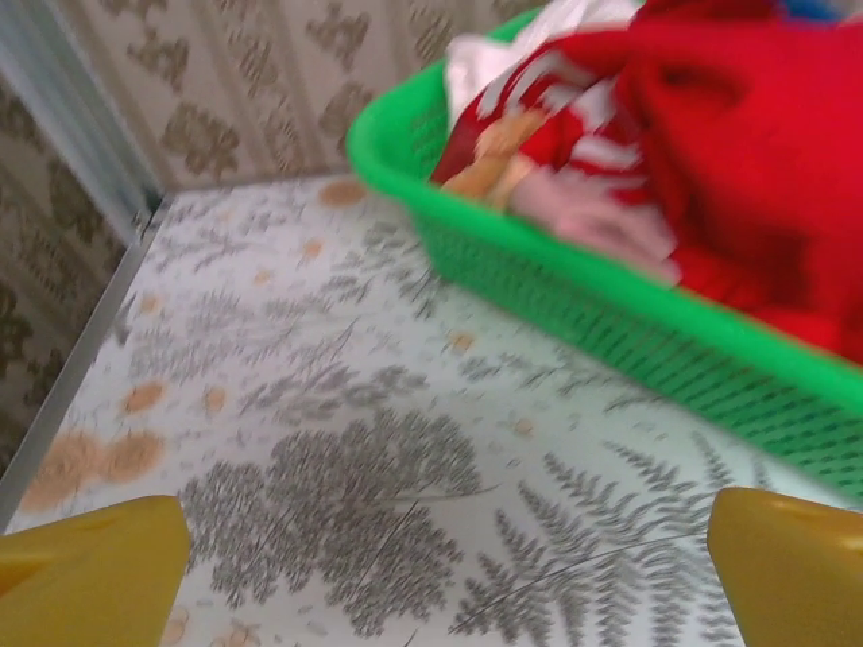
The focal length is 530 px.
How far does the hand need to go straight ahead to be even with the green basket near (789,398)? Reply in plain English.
The green basket lies ahead of the gripper tips, along the gripper axis, by 9.8 centimeters.
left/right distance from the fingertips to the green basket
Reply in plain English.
Centering the tool tip on the green basket calls for a sideways translation of 13.3 centimeters right.
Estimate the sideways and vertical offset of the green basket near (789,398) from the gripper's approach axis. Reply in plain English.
To center the green basket near (789,398) on the tool axis, the gripper moves 13.3 centimeters right and 4.0 centimeters down.
